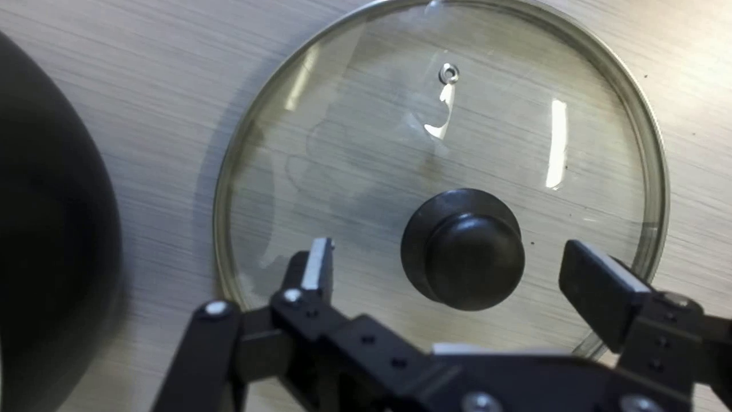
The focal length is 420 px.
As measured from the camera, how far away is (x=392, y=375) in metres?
0.083

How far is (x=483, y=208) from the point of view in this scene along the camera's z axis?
22.4cm

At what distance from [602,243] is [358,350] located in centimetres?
22.3

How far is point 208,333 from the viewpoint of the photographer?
10.1 cm

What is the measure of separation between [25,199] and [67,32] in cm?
10.9

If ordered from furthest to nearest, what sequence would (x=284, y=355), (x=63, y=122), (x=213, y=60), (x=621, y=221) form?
(x=621, y=221) > (x=213, y=60) > (x=63, y=122) > (x=284, y=355)

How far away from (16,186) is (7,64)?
6.7cm

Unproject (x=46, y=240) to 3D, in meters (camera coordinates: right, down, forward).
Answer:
(-0.122, 0.012, 0.159)

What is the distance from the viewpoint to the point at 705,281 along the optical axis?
27.0cm

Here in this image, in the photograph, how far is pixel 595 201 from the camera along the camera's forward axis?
25.0cm

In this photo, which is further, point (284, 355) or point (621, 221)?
point (621, 221)

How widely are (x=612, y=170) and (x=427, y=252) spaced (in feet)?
0.403

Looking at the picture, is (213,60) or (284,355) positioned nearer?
(284,355)

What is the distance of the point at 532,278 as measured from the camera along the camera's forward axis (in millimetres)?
261

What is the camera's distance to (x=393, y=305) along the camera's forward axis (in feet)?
0.846

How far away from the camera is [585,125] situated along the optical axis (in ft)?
0.782

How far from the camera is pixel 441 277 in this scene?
8.58 inches

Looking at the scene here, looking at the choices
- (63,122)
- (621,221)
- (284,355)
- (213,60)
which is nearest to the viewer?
(284,355)

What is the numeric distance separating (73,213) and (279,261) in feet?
0.346

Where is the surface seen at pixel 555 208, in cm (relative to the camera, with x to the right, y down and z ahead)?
(11.1, 0.0, 25.0)

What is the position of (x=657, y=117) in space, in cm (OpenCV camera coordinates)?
(16.6, -5.2, 24.1)

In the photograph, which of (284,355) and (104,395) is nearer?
(284,355)

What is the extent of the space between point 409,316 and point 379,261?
0.041 metres
